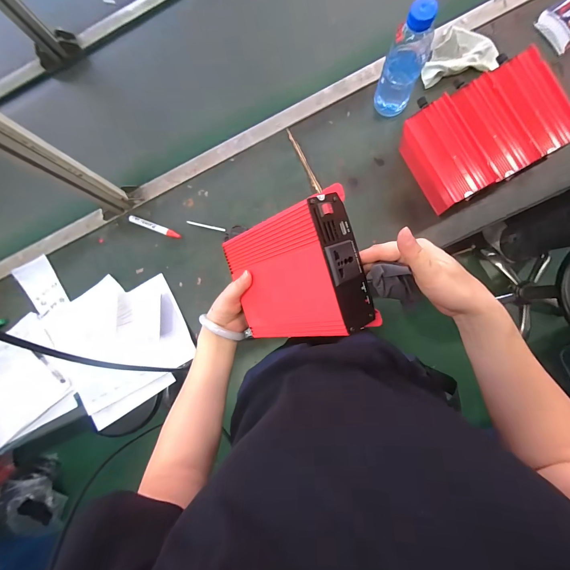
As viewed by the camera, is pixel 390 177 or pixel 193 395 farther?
pixel 390 177

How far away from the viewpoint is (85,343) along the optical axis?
0.621 meters

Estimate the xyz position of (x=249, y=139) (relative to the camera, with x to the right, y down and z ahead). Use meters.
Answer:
(-0.082, -0.340, 0.665)

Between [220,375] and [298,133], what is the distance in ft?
1.776

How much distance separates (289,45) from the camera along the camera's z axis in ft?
3.009

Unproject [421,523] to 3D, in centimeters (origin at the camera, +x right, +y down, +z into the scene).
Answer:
(7.9, 13.8, 16.5)

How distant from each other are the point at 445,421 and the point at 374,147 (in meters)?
0.577

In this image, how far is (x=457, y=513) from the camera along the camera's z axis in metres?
0.166

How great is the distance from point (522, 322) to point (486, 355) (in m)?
1.074

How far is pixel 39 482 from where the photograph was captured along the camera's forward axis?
119.0 cm

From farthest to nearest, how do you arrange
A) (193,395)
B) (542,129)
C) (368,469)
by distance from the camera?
(542,129) > (193,395) > (368,469)

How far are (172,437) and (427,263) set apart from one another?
0.368 m

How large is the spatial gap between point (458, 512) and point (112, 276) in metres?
0.733

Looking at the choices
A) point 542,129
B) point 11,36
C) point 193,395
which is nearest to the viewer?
point 193,395

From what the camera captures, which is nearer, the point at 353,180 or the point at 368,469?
the point at 368,469

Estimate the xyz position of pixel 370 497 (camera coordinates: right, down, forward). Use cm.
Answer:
(5.3, 13.2, 17.6)

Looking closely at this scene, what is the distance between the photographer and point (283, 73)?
95.2 cm

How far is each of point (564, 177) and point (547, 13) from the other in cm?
32.7

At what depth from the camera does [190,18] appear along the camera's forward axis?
0.763 metres

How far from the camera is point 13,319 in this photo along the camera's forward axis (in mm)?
704

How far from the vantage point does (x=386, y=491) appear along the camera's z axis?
0.178 meters

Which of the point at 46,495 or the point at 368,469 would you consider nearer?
the point at 368,469

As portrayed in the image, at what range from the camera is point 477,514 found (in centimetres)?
16.4
